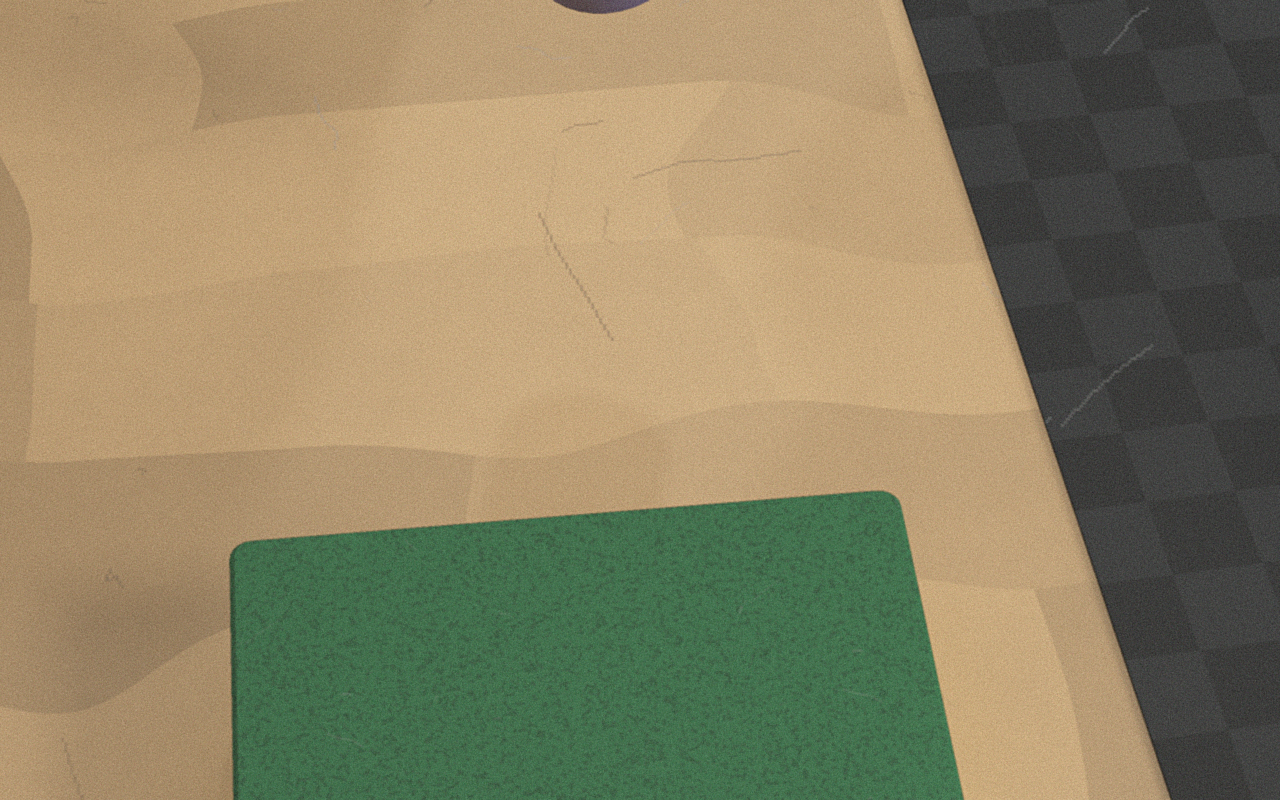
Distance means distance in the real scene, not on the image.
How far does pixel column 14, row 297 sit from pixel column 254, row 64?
3 inches.

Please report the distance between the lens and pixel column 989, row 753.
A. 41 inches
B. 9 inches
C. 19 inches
C.

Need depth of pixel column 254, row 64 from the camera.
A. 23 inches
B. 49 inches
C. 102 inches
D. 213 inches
A.

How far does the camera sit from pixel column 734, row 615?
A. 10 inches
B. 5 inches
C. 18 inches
C.

